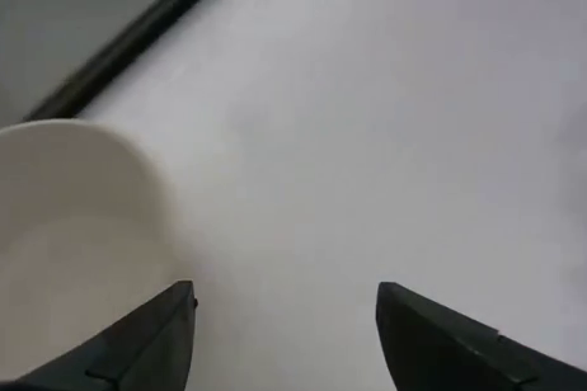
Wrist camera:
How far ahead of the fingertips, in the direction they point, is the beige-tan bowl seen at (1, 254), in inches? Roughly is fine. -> about 5 in
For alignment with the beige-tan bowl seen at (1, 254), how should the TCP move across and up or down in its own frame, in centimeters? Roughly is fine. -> left: 17 cm, down: 5 cm
